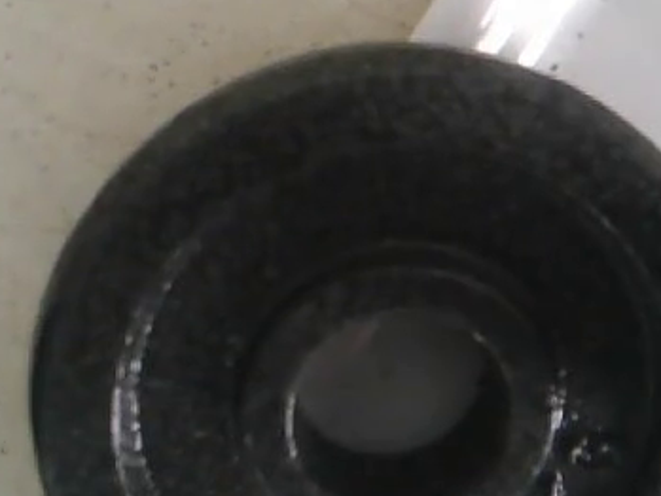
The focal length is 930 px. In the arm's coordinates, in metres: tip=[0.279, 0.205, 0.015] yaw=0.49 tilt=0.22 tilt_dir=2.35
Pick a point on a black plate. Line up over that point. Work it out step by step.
Black plate: pixel (387, 362)
Going straight down, the gripper lands at: (362, 355)
Gap right in the image ≈ 0.004 m
Gap up in the image ≈ -0.002 m
Image right, in the arm's axes = (cos(yaw), sin(yaw)) = (cos(0.49), sin(0.49)) = (0.882, 0.471)
Image up, in the arm's axes = (-sin(yaw), cos(yaw)) = (-0.471, 0.882)
Move = gap right · image right + gap up · image up = 0.004 · (0.882, 0.471) + (-0.002) · (-0.471, 0.882) = (0.004, 0.000) m
Target = tip + move = (0.279, 0.205) + (0.004, 0.000) = (0.283, 0.205) m
Distance to move = √(0.004² + 0.000²) = 0.004 m
Lined up already (within 0.02 m)? 0.004 < 0.02, so yes
